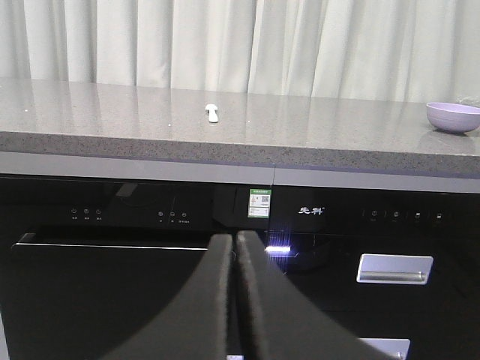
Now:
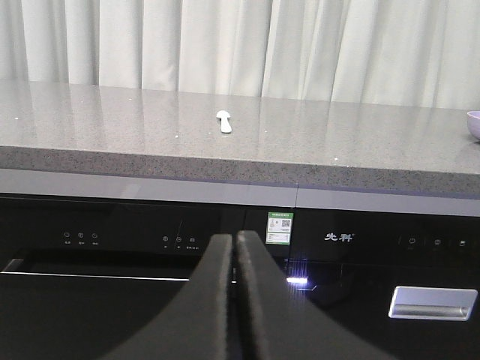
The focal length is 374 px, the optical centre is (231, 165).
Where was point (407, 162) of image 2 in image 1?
[368, 145]
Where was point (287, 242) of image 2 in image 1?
[266, 216]
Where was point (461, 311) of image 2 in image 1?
[420, 276]
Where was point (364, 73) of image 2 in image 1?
[341, 71]
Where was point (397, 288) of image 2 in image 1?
[362, 256]
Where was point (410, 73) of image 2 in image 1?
[383, 70]
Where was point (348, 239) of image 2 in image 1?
[319, 212]
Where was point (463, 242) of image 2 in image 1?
[418, 214]
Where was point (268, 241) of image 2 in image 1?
[250, 215]
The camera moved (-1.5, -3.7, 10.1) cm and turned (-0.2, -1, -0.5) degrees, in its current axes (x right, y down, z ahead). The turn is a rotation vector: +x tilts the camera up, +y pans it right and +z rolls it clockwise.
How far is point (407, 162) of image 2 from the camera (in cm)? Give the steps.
Same point in image 1: (368, 145)
Lens distortion: small
Corrected for the turn = (368, 145) rotated by (0.2, 1, 0.5) degrees = (376, 145)
Parallax in x = 376 - 407 = -31 px
Pixels from centre = 376 - 231 = 145 px
Depth = (focal length * move right - pixels from centre * move ahead) / parallax = (374 * (-1.5) - 145 * 10.1) / (-31) = (-561 - 1464.5) / (-31) = -2025.5 / (-31) = 65.3 cm
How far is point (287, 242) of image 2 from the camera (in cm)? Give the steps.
Same point in image 1: (266, 216)
Lens distortion: small
Corrected for the turn = (266, 216) rotated by (0.2, 1, 0.5) degrees = (272, 215)
Parallax in y = 215 - 242 = -27 px
Pixels from centre = 215 - 165 = 50 px
Depth = (focal length * move down - pixels from centre * move ahead) / parallax = (374 * (-3.7) - 50 * 10.1) / (-27) = (-1383.8 - 505) / (-27) = -1888.8 / (-27) = 70.0 cm
